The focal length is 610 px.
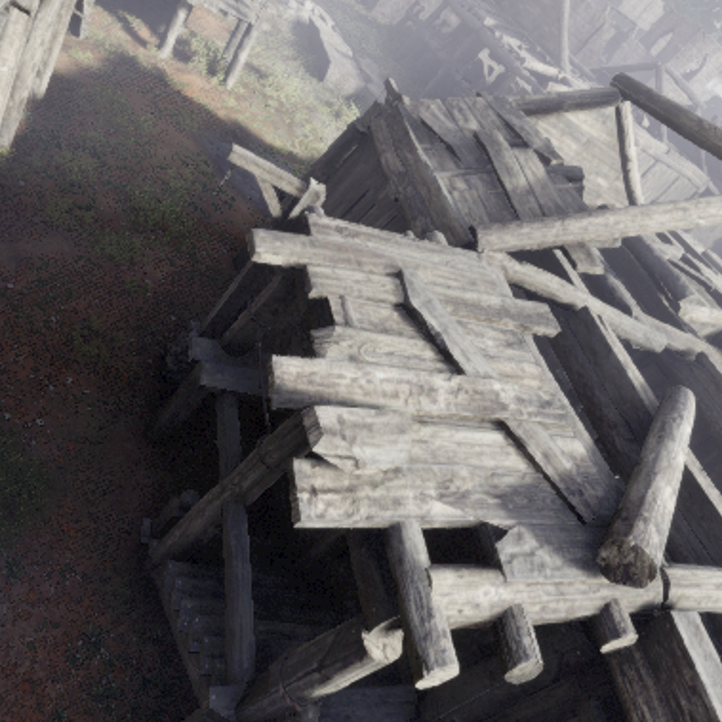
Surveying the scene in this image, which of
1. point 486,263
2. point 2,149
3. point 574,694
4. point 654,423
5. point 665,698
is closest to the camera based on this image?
point 665,698

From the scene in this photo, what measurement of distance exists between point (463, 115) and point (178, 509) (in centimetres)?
867

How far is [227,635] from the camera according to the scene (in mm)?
6604

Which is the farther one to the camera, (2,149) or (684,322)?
(684,322)

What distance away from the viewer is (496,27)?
2969 cm

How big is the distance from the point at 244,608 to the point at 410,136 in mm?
7994

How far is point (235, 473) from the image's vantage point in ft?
24.3

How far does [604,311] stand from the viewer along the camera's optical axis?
33.8ft

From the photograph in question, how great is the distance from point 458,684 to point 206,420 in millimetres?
6216

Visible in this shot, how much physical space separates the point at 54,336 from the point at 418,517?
7956mm

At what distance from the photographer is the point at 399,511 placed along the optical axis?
5028mm

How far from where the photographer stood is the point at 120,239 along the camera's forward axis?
1239 centimetres

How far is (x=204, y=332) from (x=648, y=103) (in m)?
9.89

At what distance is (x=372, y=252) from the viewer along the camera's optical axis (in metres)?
7.36

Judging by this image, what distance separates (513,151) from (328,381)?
22.6 feet

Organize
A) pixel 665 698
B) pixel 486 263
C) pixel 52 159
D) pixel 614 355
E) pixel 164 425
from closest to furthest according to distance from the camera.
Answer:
pixel 665 698 < pixel 486 263 < pixel 614 355 < pixel 164 425 < pixel 52 159

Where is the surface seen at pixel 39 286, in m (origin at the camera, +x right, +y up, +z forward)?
(-5.83, 1.39, 10.72)

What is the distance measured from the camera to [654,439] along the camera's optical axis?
7.27 metres

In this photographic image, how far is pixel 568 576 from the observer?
5.31m

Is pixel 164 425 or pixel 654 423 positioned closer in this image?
pixel 654 423

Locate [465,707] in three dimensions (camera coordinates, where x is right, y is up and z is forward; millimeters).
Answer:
(1059, -3501, 6784)

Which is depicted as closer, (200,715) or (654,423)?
(200,715)

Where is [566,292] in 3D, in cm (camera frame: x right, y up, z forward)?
(325, 115, 975)
